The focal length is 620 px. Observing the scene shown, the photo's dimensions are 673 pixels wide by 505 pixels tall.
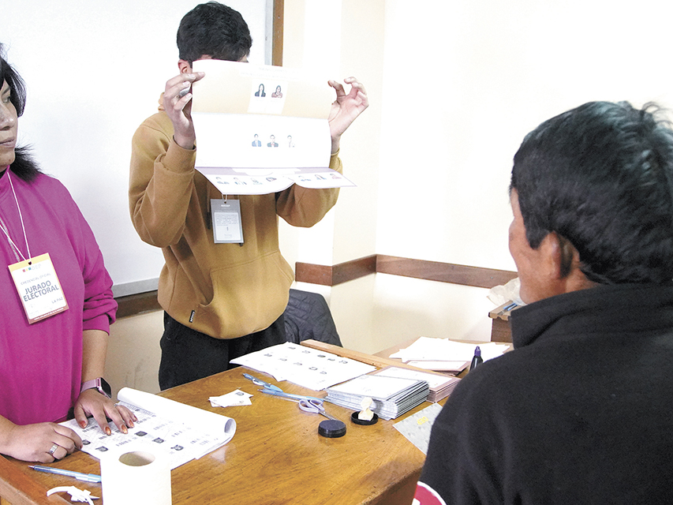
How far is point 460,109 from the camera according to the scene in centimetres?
351

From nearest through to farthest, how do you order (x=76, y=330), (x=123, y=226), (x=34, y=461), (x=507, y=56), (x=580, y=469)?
1. (x=580, y=469)
2. (x=34, y=461)
3. (x=76, y=330)
4. (x=123, y=226)
5. (x=507, y=56)

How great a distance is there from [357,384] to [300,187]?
28.0 inches

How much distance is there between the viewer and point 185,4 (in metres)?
2.70

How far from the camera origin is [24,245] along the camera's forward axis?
1.41 m

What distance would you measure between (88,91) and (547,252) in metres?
2.01

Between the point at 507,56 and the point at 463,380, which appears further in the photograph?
the point at 507,56

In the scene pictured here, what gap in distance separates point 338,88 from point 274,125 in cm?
27

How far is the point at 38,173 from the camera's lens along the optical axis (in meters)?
1.57

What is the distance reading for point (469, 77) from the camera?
11.4 ft

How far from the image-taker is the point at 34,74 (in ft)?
7.01

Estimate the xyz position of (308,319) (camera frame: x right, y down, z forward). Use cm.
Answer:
(-14, 32, 293)

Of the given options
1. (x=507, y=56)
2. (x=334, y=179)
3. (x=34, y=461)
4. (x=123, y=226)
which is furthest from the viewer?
(x=507, y=56)

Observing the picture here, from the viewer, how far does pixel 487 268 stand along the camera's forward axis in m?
3.54

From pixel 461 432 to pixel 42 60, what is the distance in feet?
6.63

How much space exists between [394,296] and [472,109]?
1.20 metres

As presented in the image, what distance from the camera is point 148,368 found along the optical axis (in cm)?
274

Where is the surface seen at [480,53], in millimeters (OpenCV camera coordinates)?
(774, -1082, 3426)

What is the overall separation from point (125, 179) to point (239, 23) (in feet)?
3.29

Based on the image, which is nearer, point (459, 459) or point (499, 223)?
point (459, 459)

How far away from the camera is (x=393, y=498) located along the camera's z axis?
1379mm

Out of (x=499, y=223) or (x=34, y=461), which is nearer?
(x=34, y=461)

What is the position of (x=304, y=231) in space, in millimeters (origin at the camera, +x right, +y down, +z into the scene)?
(-184, -120, 3539)
